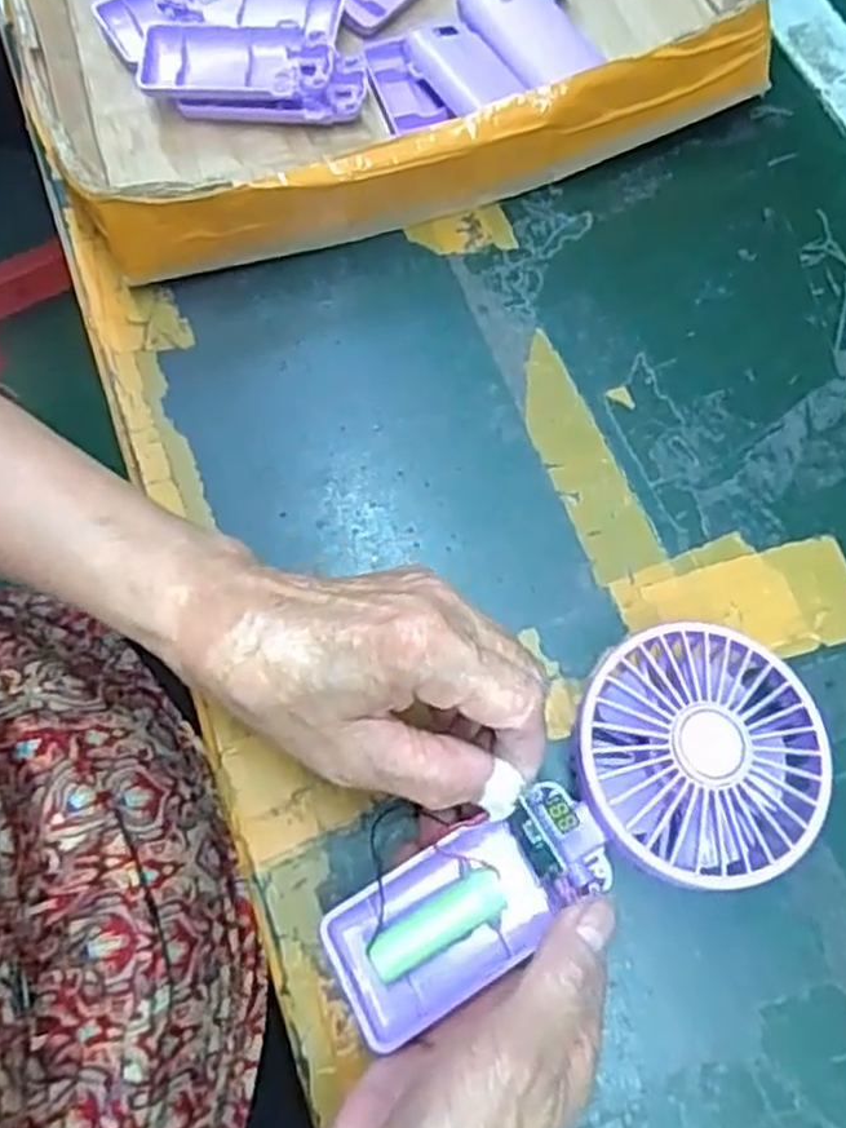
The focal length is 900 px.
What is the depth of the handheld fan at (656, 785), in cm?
30.6
